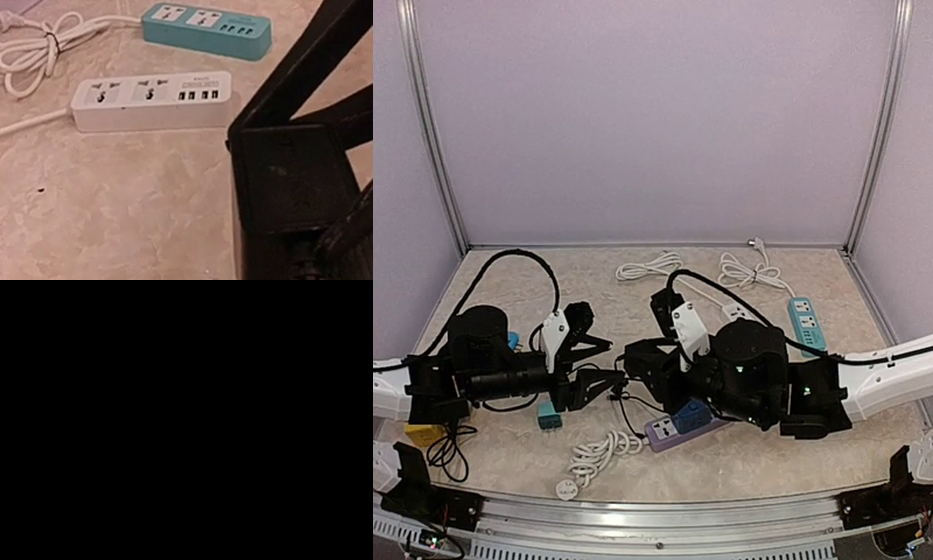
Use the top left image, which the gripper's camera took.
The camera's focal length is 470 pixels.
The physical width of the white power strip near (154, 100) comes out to 5.6 cm.
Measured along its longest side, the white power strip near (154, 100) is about 15.7 cm.
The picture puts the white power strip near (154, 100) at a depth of 43.9 cm.
